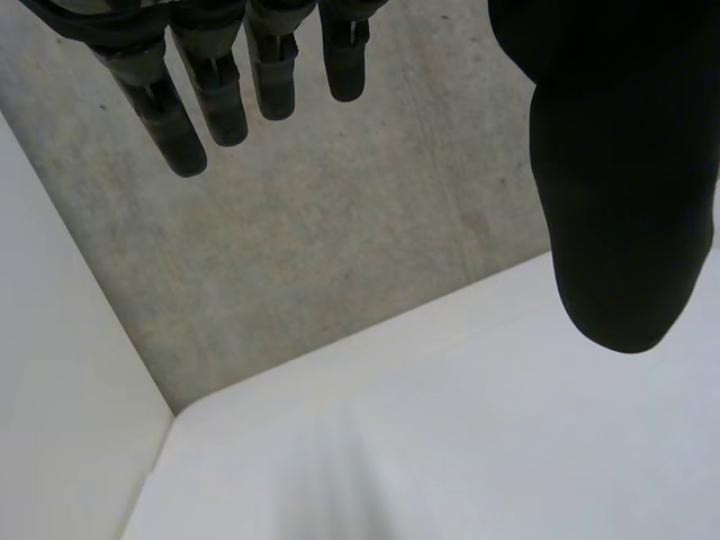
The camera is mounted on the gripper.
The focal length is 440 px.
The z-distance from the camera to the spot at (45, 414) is 0.454 m.
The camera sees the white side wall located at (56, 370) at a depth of 0.499 m.
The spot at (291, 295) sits 0.732 m from the camera.
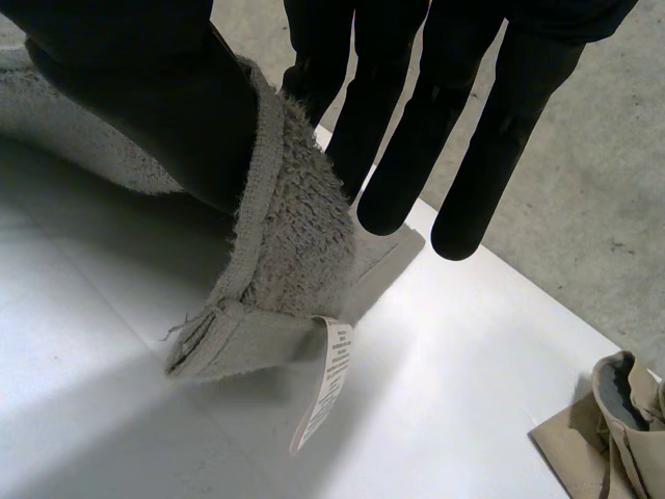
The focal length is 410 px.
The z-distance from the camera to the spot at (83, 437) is 0.123 m.
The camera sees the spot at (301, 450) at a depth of 0.159 m.
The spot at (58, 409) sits 0.126 m from the camera.
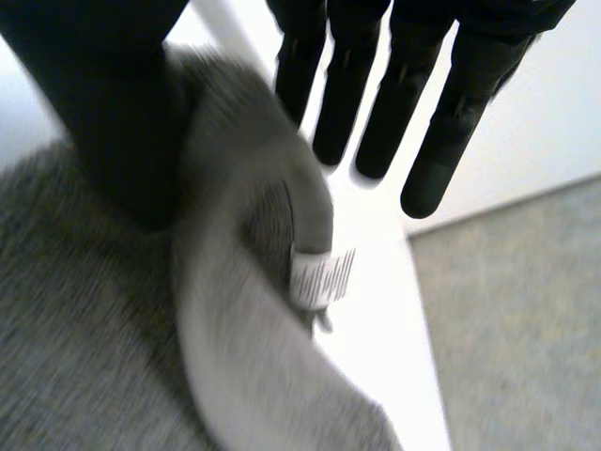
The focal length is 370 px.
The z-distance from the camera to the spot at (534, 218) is 0.734 m.
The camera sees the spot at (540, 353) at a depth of 0.576 m.
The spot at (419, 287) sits 0.766 m from the camera.
